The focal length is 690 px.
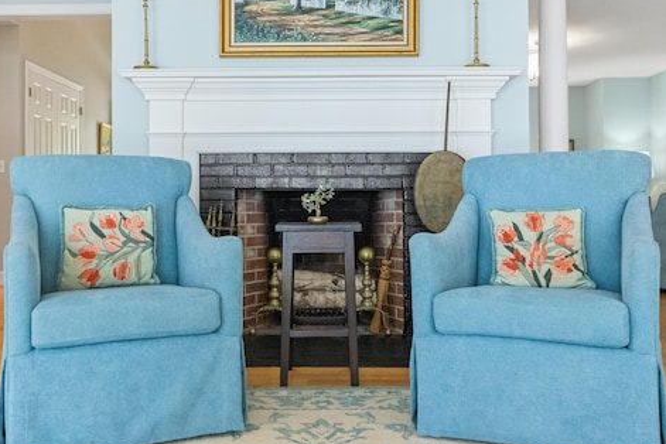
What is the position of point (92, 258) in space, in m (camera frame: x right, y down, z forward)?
(-0.84, 0.13, 2.40)

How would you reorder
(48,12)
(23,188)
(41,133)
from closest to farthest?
(23,188) < (48,12) < (41,133)

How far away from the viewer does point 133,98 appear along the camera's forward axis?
12.4 ft

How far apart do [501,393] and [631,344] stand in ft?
1.33

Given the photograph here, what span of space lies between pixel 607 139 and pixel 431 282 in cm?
836

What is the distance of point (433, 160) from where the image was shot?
3.70m

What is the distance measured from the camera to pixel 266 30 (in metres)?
3.73

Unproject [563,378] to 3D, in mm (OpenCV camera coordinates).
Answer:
(676, 458, 2052)

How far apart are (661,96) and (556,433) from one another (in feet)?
28.0

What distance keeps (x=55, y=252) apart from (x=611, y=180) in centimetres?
199

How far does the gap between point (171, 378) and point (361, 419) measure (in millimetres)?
687

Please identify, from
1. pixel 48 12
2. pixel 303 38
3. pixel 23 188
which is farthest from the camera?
pixel 48 12

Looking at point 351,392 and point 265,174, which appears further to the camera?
point 265,174

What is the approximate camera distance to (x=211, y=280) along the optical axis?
7.51 ft

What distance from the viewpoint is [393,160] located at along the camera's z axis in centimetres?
378

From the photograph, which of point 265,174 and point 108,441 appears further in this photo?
point 265,174

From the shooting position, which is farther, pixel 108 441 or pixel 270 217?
pixel 270 217

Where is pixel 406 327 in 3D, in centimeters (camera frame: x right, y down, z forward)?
(40, 58, 381)

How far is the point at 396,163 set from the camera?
378 cm

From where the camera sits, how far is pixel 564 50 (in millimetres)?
4486

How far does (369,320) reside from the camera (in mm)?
4086

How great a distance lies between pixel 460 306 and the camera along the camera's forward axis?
7.16ft

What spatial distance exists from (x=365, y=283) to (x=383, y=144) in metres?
0.81
